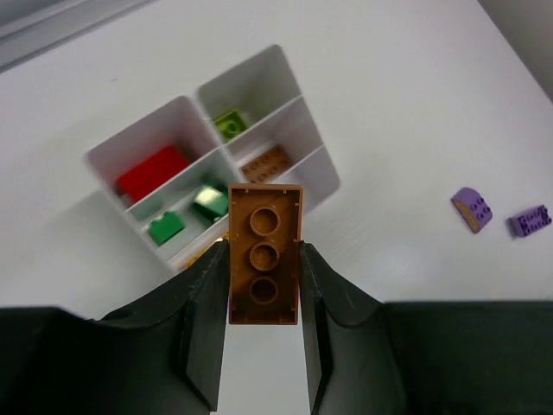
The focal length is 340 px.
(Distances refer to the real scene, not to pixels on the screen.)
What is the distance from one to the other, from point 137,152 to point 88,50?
0.174 meters

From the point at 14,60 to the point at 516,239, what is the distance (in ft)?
2.280

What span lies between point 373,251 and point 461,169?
200 millimetres

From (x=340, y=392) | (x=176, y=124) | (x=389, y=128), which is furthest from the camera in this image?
(x=389, y=128)

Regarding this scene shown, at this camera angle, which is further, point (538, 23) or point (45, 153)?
point (538, 23)

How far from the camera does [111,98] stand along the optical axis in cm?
38.3

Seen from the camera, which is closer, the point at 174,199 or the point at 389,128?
the point at 174,199

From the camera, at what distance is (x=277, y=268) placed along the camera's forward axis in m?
0.144

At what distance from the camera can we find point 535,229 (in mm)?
500

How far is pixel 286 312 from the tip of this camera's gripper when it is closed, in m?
0.029

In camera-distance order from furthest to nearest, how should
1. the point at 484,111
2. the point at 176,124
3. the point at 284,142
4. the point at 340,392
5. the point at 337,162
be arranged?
the point at 484,111 > the point at 337,162 > the point at 284,142 > the point at 176,124 > the point at 340,392

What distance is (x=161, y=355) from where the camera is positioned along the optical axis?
0.060 metres

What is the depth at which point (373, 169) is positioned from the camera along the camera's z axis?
461 mm

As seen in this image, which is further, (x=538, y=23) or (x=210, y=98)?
(x=538, y=23)

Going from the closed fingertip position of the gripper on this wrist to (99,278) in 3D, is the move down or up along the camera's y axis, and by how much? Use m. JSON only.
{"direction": "down", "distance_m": 0.055}

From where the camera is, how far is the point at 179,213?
371mm

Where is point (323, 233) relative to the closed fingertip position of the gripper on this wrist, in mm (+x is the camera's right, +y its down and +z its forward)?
(61, 14, 275)

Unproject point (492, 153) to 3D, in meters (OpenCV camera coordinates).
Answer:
(0.333, -0.085, 0.526)

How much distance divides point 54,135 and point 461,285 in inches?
21.26

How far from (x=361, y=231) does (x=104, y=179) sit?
11.90 inches

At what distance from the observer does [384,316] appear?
0.130 ft

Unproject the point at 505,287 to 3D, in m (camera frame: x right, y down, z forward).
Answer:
(0.330, 0.116, 0.489)

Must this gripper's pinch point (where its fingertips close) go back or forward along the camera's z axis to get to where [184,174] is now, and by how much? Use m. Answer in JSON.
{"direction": "forward", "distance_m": 0.141}

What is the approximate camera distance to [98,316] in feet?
1.123

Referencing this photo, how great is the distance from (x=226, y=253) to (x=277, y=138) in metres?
0.297

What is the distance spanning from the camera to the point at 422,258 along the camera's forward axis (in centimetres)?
45.8

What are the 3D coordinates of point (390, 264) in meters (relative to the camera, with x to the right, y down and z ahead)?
(0.146, 0.074, 0.444)
